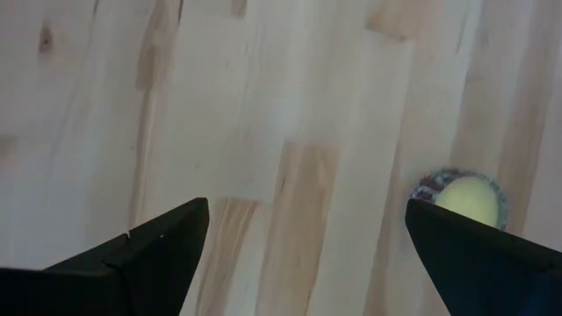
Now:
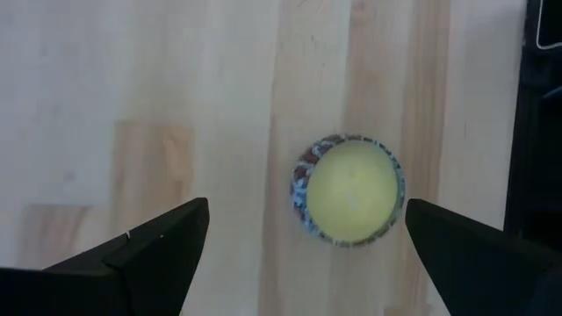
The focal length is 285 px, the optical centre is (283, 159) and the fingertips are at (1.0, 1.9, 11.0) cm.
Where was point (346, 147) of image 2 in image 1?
[463, 180]
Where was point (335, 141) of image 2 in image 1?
[453, 174]
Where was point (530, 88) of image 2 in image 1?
out of view
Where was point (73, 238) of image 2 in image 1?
[245, 225]
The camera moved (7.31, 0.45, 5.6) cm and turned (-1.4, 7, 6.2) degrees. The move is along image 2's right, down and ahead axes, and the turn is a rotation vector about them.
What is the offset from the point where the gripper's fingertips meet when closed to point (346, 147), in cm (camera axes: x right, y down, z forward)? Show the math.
In image 1: (463, 180)
Lens distortion: small
Without the rotation = (463, 180) rotated by (1.4, -7, -6.2) degrees = (418, 155)
Shift in x = 418 − 346 = 72 px
Pixels from centre = 418 − 283 = 135 px
Depth = (focal length × move right − pixels from centre × move ahead) ÷ shift = (285 × 7.31 − 135 × 5.6) ÷ 72 = (2083.35 − 756) ÷ 72 = 1327.35 ÷ 72 = 18.4 cm
Right of the camera = (x − centre x) × depth ÷ focal length = (346 − 283) × 18.4 ÷ 285 = 4.1 cm
Down from the camera = (y − centre y) × depth ÷ focal length = (147 − 159) × 18.4 ÷ 285 = -0.8 cm
Offset = (right, down, depth) − fingertips = (4.1, -0.8, 18.4) − (1.0, 1.9, 11.0) = (3.1, -2.7, 7.4) cm
Would the fingertips close on that exact spot? no
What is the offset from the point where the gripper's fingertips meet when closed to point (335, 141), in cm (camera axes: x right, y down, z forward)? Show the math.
In image 1: (453, 174)
Lens distortion: small
Without the rotation = (453, 174) rotated by (1.4, -7, -6.2) degrees = (409, 151)
Shift in x = 409 − 335 = 74 px
Pixels from centre = 409 − 283 = 126 px
Depth = (focal length × move right − pixels from centre × move ahead) ÷ shift = (285 × 7.31 − 126 × 5.6) ÷ 74 = (2083.35 − 705.6) ÷ 74 = 1377.75 ÷ 74 = 18.6 cm
Right of the camera = (x − centre x) × depth ÷ focal length = (335 − 283) × 18.6 ÷ 285 = 3.4 cm
Down from the camera = (y − centre y) × depth ÷ focal length = (141 − 159) × 18.6 ÷ 285 = -1.2 cm
Offset = (right, down, depth) − fingertips = (3.4, -1.2, 18.6) − (1.0, 1.9, 11.0) = (2.4, -3.1, 7.6) cm
Would the fingertips close on that exact spot? no
